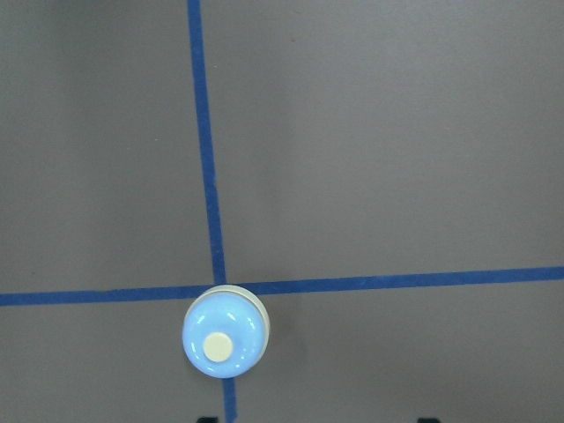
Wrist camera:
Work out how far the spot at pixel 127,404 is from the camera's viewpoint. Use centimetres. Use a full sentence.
From the viewpoint of this photo, the spot at pixel 127,404 is 32.6 centimetres away.
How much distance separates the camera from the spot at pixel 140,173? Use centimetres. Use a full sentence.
The distance from the camera to the spot at pixel 140,173 is 31.8 centimetres.
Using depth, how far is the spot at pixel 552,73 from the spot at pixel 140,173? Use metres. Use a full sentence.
The straight-line distance between the spot at pixel 552,73 and the spot at pixel 140,173 is 0.316 metres.
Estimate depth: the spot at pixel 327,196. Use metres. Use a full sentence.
Looking through the camera, the spot at pixel 327,196 is about 0.308 metres away.
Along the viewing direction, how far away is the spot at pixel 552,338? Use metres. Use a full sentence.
The spot at pixel 552,338 appears at a camera distance of 0.301 metres.
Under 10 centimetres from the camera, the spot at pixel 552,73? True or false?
False
